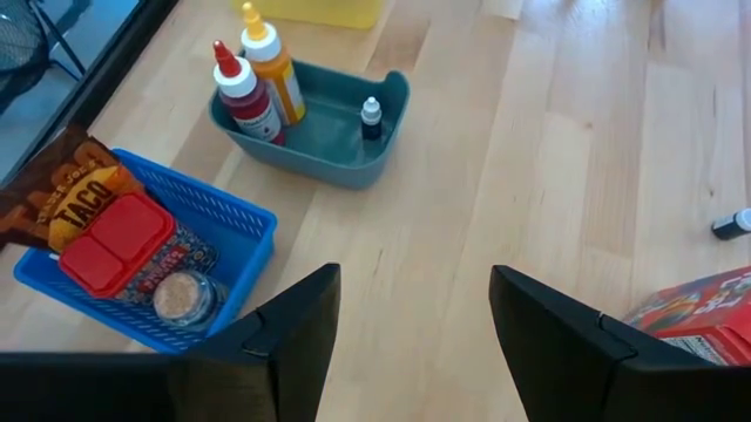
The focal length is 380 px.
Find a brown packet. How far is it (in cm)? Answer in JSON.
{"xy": [66, 185], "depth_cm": 23.8}
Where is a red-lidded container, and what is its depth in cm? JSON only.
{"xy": [136, 245], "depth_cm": 24.2}
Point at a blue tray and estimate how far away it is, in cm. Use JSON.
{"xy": [232, 224], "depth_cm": 31.9}
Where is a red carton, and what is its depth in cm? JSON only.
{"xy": [695, 314], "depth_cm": 21.9}
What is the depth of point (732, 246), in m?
0.326
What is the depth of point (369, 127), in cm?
34.5
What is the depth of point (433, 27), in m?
0.421
